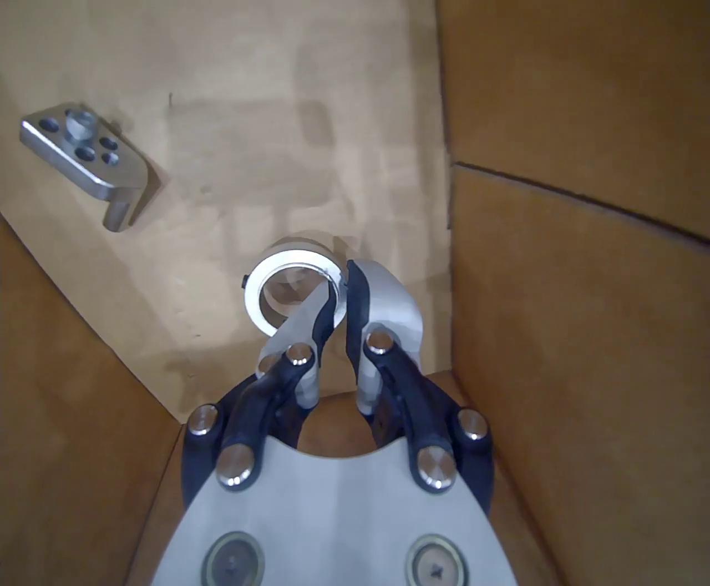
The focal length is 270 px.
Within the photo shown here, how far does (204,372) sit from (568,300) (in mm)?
201

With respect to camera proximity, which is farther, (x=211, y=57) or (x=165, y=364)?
(x=165, y=364)

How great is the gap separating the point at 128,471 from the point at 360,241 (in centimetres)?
19.7

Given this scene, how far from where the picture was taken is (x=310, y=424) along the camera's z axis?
0.191 m

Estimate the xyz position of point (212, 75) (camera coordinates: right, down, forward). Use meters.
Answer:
(-0.051, -0.081, 0.098)

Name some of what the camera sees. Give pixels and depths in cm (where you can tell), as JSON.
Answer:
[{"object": "box wall", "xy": [554, 278], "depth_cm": 7.6}, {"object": "metal ring", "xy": [254, 293]}, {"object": "grey metal bracket", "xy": [83, 147], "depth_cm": 9.1}]

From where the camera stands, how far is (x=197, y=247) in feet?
0.441

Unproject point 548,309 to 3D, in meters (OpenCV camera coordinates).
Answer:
(0.066, 0.008, 0.082)

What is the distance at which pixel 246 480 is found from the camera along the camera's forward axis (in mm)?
54

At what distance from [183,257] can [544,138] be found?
156 mm

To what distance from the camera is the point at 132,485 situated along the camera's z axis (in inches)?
6.00

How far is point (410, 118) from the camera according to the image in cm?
11.1

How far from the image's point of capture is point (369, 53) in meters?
0.098

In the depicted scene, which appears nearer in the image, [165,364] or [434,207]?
[434,207]

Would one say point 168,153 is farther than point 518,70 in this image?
Yes

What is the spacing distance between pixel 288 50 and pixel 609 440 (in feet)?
0.547

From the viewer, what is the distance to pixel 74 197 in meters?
0.117

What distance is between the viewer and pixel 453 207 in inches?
5.19
